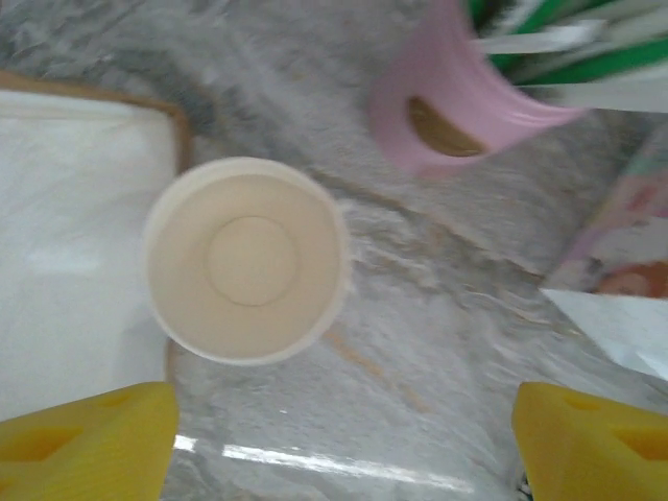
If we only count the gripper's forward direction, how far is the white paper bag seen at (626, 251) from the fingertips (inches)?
about 8.6 in

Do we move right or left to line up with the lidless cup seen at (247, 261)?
left

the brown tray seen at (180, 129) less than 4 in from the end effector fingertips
no

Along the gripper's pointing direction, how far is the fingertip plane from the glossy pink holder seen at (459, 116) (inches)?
about 6.8 in

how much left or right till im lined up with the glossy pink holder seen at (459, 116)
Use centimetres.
right 6.5 cm

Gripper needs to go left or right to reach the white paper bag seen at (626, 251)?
right

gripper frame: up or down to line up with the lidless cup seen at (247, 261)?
down

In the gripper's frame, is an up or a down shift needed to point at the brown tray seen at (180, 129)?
up

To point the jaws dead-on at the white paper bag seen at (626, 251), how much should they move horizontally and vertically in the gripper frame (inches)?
right 8.7 in and down 2.5 in

